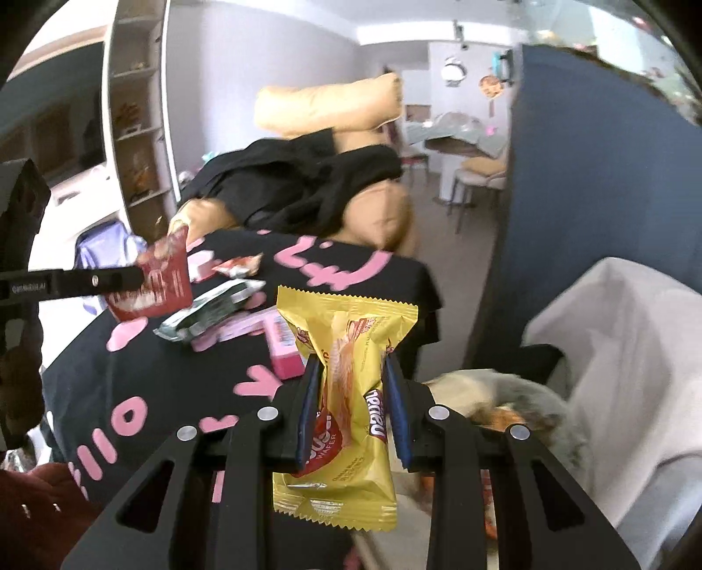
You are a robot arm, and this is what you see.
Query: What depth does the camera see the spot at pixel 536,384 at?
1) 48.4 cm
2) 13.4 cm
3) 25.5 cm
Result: 3) 25.5 cm
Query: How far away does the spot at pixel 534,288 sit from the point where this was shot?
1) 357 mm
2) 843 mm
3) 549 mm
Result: 1) 357 mm
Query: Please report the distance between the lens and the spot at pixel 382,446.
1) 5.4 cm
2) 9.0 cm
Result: 2) 9.0 cm
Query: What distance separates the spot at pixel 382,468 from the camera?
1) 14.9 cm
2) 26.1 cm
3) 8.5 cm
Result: 3) 8.5 cm
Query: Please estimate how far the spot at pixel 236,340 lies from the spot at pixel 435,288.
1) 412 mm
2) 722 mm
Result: 1) 412 mm
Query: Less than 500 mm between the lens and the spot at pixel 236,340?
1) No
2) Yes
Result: 2) Yes
